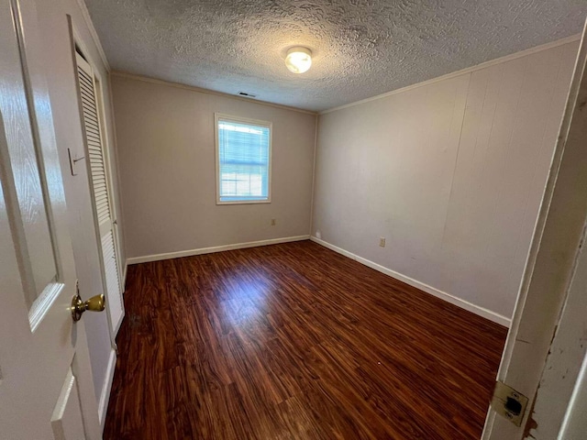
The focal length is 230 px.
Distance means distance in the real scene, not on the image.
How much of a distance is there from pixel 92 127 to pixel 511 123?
3358 millimetres

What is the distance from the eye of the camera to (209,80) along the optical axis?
2.87 m

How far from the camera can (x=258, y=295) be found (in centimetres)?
255

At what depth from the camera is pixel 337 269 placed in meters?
3.31

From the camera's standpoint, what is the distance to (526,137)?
196cm

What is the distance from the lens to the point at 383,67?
2.31m

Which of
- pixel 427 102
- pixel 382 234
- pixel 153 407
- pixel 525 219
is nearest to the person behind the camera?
pixel 153 407

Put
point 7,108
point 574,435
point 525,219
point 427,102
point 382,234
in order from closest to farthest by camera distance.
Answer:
point 574,435
point 7,108
point 525,219
point 427,102
point 382,234

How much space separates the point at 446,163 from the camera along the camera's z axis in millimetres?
2514

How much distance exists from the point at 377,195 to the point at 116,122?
3.47m

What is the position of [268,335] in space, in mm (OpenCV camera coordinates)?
(-208, 956, 1930)

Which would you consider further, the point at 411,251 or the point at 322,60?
the point at 411,251

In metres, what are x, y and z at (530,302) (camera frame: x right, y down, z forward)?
(0.39, 0.14, 0.39)

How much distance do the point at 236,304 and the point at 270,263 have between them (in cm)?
113

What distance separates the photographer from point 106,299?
1652mm

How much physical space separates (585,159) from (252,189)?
12.6 feet

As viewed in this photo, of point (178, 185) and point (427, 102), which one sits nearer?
point (427, 102)

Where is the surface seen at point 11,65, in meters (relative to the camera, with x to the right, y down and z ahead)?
(-0.50, -0.27, 0.42)

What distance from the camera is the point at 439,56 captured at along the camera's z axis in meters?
2.05

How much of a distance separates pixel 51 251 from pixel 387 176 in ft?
10.6

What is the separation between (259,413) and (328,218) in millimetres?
3217

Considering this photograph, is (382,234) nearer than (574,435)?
No

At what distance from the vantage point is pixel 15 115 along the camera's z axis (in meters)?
0.42
